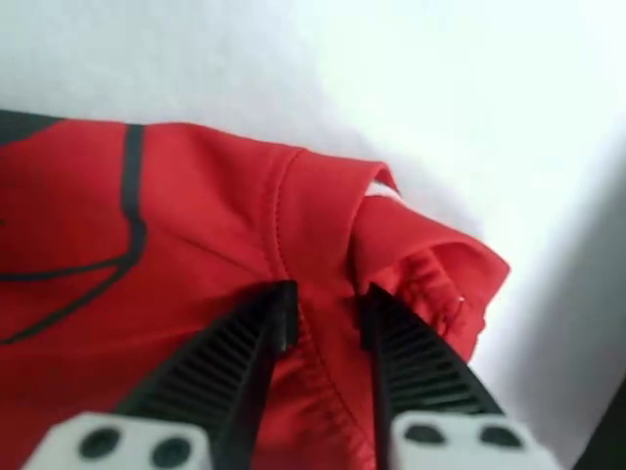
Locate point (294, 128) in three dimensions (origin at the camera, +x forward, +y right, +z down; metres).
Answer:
(0.112, -0.007, -0.027)

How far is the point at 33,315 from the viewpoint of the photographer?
124 millimetres

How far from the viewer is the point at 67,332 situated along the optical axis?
0.126m

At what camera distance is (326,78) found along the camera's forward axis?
0.108 metres

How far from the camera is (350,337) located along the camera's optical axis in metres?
0.127

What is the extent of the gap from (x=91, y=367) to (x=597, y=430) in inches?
6.09

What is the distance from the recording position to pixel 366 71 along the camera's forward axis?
108 millimetres

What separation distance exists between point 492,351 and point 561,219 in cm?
4.2

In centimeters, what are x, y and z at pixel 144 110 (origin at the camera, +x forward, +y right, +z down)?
(11.1, -4.4, -3.1)

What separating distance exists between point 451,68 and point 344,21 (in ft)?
0.092

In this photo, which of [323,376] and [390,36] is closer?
[390,36]

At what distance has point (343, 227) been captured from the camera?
11.3 centimetres

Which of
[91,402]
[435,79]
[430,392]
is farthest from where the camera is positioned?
[91,402]

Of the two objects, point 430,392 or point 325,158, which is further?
point 325,158

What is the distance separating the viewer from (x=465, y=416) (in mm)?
79

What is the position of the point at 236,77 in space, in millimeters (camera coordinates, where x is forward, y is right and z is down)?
(108, -21, -39)

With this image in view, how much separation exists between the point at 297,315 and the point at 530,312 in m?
0.066

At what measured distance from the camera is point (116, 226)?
117 millimetres

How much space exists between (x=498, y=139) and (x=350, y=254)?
4.8cm

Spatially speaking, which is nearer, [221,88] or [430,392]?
[430,392]

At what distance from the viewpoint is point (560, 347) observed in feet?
0.424

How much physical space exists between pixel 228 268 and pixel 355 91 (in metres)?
0.059

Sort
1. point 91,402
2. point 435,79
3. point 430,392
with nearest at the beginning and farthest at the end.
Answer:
point 430,392 < point 435,79 < point 91,402
